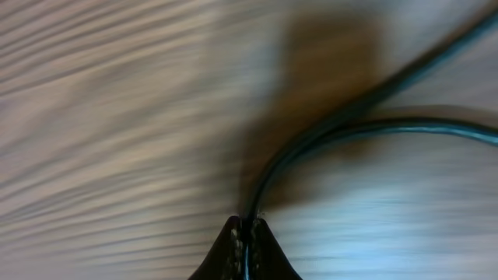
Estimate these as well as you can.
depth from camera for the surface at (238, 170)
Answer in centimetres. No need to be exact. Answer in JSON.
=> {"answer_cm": 10}
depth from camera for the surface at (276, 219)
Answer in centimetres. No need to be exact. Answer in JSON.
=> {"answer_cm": 10}
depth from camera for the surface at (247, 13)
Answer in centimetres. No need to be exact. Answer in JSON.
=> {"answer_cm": 8}
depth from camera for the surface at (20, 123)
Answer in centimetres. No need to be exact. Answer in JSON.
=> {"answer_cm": 12}
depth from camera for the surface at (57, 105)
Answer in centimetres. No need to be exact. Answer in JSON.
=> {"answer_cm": 11}
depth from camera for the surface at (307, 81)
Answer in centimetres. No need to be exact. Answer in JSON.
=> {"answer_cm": 8}
